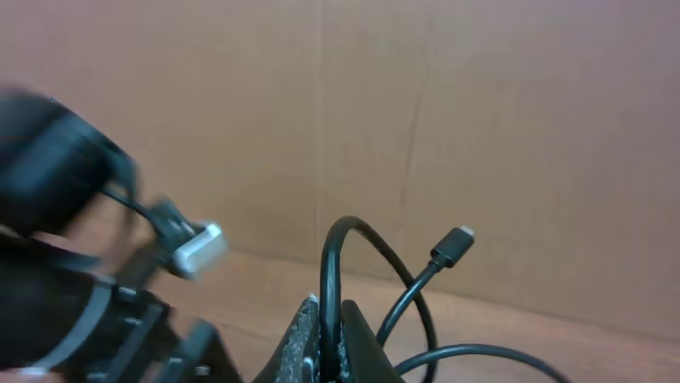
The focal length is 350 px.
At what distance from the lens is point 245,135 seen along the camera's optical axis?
1.830 ft

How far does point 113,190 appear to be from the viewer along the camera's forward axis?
21.4 cm

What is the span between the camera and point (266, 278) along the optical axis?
678mm

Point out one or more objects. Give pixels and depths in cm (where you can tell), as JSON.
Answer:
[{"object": "plain brown wall", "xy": [478, 128], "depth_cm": 44.7}, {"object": "small plug", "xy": [452, 246]}]

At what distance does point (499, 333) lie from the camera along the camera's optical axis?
570 millimetres

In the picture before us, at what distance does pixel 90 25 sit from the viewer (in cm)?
51.8

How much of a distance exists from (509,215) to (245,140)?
1.394 ft

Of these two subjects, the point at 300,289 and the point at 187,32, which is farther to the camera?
the point at 300,289

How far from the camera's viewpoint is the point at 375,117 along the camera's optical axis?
478 mm

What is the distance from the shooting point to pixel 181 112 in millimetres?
565

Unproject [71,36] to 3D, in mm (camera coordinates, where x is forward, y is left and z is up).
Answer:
(539, 419, 242)

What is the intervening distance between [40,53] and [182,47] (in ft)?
0.94

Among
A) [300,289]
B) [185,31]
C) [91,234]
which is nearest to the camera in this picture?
[185,31]

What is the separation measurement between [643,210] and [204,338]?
544mm

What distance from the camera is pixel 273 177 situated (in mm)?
592

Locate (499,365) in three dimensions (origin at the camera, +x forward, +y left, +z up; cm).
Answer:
(52.9, -25.3, -27.2)

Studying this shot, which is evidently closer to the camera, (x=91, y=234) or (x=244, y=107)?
(x=244, y=107)

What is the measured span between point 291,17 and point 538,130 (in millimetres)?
339
